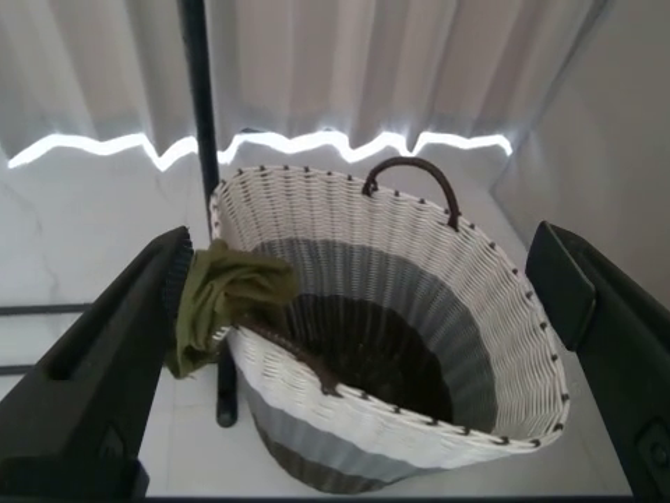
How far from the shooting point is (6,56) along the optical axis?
111.0 centimetres

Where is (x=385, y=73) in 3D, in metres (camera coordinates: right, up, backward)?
(0.143, 0.510, -1.294)

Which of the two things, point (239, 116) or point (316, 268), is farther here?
point (239, 116)

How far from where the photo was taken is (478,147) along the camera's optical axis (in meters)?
1.543

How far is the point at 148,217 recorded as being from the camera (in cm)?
118.2

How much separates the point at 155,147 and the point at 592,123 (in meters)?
1.160

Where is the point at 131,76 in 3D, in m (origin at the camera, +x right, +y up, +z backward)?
(-0.539, 0.464, -1.175)

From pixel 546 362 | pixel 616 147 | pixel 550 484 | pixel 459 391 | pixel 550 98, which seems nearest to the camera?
pixel 546 362

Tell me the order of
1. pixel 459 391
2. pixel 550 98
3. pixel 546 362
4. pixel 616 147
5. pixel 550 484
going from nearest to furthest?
pixel 546 362
pixel 459 391
pixel 550 484
pixel 616 147
pixel 550 98

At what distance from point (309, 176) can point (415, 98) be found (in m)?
0.806

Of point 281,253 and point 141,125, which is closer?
point 281,253

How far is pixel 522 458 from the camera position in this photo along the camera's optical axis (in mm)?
902

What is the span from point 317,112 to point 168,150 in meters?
0.462

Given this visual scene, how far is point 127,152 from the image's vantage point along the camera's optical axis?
1.324 meters

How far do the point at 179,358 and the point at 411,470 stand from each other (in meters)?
0.325

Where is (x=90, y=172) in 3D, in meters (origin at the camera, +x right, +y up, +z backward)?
(-0.694, 0.223, -1.254)

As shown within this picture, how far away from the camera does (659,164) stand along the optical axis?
931 millimetres

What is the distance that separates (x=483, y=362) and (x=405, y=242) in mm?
215

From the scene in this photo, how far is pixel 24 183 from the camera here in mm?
1199

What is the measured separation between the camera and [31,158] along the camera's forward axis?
4.116 feet

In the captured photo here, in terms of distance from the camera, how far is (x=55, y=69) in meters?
1.149

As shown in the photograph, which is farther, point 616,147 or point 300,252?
point 616,147

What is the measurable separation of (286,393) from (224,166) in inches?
37.30
